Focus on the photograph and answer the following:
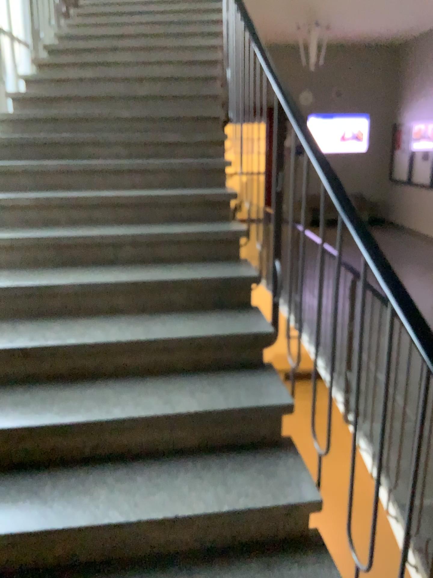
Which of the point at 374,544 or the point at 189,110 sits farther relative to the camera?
the point at 189,110

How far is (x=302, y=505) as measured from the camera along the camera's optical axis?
150 cm

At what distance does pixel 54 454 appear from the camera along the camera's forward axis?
1686 mm

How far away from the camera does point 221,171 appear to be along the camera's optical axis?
3.06 metres

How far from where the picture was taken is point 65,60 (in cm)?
414

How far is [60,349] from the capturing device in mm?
1902

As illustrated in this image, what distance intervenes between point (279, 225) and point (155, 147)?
166 cm

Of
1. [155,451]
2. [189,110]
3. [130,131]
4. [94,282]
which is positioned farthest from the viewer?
[189,110]

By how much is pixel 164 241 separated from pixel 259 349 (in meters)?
0.78

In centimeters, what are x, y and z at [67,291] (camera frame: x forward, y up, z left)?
(219, -4, 66)

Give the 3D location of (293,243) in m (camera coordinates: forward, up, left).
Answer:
(1.76, 0.14, -0.28)

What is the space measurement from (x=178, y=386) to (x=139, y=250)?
822 mm

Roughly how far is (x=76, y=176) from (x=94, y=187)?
0.16m

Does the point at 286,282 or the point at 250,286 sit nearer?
the point at 286,282

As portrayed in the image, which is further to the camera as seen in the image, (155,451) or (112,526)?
(155,451)

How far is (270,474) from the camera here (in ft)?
5.24

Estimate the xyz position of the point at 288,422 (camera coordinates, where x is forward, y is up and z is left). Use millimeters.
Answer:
(1776, -504, -265)

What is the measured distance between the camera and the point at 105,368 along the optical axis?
6.35 feet

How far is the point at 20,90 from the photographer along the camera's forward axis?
3.70 metres

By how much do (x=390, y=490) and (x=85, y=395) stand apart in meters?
1.09

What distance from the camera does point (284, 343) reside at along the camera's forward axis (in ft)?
6.10

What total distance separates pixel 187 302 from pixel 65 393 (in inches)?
26.3

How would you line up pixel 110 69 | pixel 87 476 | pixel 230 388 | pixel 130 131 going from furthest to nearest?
pixel 110 69
pixel 130 131
pixel 230 388
pixel 87 476
